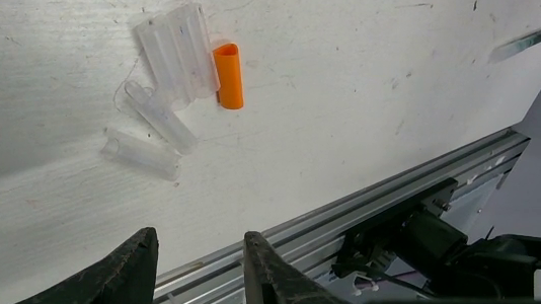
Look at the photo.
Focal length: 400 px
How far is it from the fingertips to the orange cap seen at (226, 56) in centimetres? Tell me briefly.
8.7 cm, roughly.
